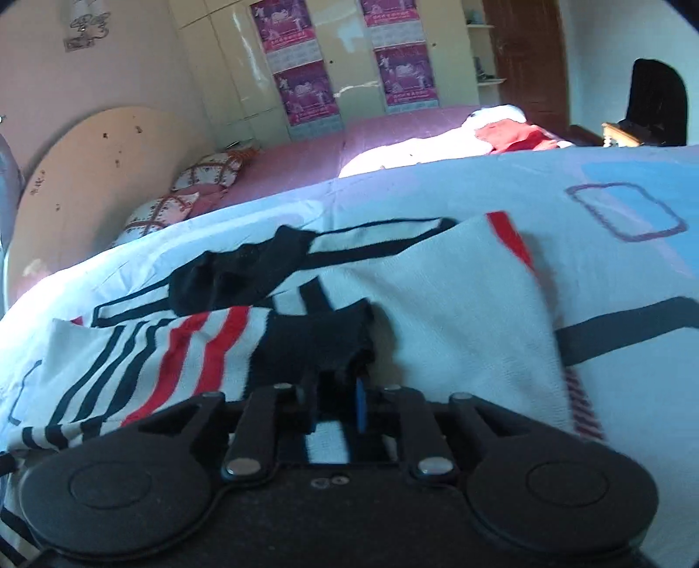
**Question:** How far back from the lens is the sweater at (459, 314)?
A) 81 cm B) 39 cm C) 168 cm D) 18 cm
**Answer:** D

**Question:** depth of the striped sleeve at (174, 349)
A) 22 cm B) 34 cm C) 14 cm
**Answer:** A

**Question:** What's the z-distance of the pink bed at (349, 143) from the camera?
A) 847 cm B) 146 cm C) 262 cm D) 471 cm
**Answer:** B

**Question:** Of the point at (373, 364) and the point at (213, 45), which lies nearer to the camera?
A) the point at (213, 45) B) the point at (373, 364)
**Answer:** B

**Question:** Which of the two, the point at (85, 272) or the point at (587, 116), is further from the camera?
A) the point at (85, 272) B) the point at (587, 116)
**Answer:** B

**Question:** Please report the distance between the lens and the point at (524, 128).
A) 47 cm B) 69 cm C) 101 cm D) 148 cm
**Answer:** C

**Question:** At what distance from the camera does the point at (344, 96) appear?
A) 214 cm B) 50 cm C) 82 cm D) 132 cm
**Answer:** A

